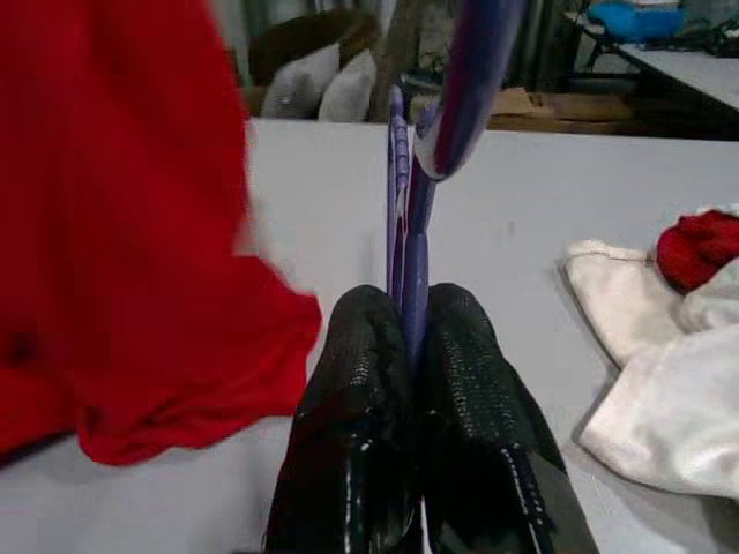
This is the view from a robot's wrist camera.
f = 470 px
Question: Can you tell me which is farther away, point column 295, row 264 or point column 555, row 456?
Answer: point column 295, row 264

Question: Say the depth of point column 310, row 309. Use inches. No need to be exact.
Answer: 12

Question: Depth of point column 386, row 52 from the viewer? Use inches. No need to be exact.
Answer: 48

